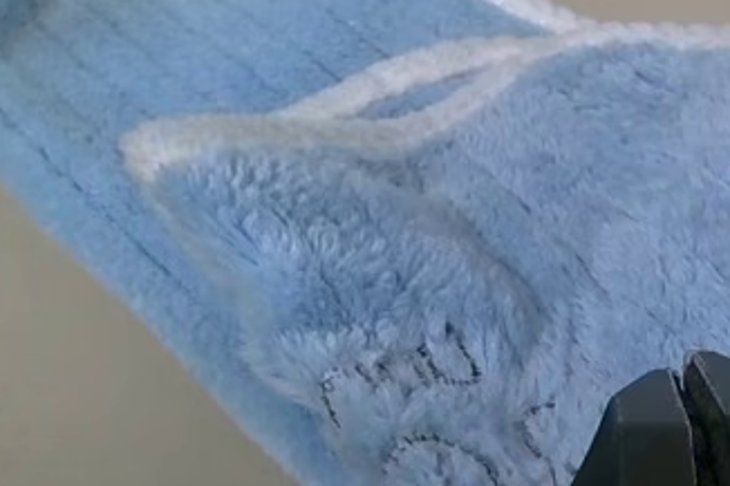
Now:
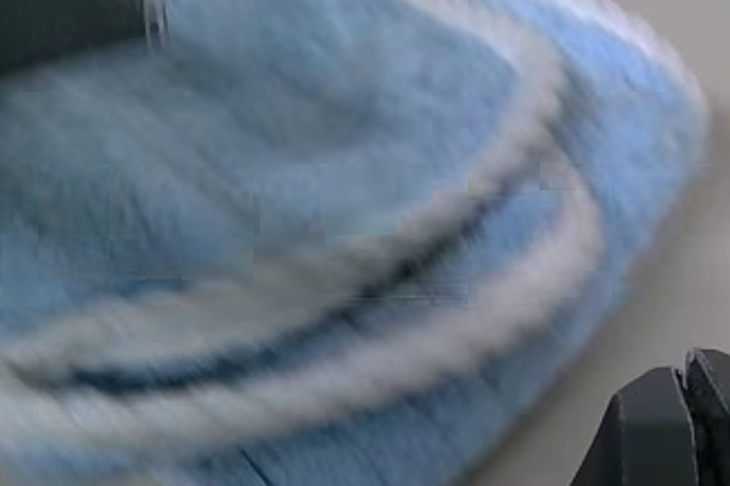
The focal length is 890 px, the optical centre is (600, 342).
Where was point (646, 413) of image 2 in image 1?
on the gripper
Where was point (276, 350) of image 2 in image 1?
hidden
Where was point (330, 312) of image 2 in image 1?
hidden
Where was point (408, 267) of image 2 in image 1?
moved
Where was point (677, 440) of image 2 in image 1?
on the gripper
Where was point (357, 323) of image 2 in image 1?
hidden
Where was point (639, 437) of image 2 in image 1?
on the gripper
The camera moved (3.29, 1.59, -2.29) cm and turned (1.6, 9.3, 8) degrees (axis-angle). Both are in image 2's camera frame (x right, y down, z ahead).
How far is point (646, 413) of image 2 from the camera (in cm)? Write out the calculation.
Same point in image 1: it moves with the camera, so can't triangulate
Depth: about 7.8 cm
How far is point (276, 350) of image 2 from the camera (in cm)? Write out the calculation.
Same point in image 1: hidden, so can't triangulate
Depth: about 12.8 cm
